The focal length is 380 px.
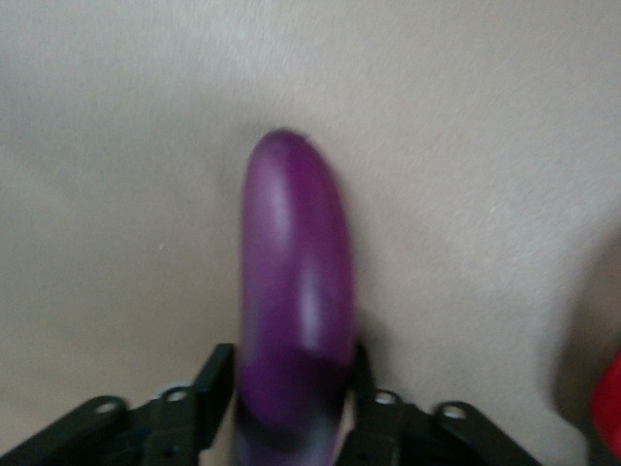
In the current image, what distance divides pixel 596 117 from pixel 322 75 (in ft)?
0.314

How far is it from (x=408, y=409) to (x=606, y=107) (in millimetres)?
120

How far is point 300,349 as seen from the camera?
11.9 centimetres

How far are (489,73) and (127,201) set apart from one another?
14.8cm

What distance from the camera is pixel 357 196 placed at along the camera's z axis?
142 mm

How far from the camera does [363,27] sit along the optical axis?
134mm

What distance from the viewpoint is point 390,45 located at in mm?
134

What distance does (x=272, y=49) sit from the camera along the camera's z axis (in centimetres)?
14.0

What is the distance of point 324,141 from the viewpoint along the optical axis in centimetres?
14.2

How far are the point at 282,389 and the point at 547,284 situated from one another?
10.2 centimetres

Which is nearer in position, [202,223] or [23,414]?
[202,223]

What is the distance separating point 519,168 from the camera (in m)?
0.133

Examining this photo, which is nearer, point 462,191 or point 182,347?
point 462,191

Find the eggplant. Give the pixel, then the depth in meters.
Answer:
(296,291), 0.118 meters

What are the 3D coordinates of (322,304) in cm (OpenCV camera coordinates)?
(0.3, 2.1, 11.9)

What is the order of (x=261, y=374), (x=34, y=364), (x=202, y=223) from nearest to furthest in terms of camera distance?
1. (x=261, y=374)
2. (x=202, y=223)
3. (x=34, y=364)

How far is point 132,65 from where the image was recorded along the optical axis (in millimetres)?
149

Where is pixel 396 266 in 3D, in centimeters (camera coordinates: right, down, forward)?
(3.2, 1.1, 14.3)
